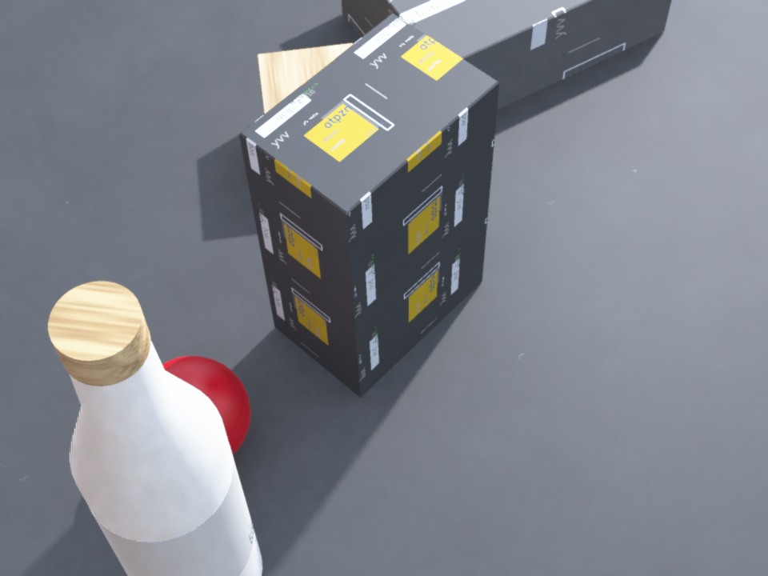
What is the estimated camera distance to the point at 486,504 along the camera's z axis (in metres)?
0.602

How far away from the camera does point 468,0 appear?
70.7 cm

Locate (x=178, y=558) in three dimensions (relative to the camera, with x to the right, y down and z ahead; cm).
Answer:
(-8.3, 10.9, 49.1)

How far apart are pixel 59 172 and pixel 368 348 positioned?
240 mm

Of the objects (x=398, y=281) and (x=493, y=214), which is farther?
(x=493, y=214)

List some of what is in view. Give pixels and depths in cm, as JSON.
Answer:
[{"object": "box", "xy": [374, 198], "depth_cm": 51.1}]

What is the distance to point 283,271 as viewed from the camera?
1.950ft

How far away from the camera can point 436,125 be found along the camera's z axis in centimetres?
52.4

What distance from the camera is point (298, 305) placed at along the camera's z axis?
2.004 feet

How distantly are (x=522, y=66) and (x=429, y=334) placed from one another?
177 mm

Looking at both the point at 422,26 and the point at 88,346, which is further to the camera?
the point at 422,26

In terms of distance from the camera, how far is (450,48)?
0.687m

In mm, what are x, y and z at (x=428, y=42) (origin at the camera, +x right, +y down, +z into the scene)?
(20, -111, 551)

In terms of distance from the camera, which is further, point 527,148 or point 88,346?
point 527,148

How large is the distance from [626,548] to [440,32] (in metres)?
0.303

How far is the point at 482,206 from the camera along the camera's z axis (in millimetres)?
607

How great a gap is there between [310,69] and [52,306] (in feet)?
0.640

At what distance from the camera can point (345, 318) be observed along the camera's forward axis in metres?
0.576
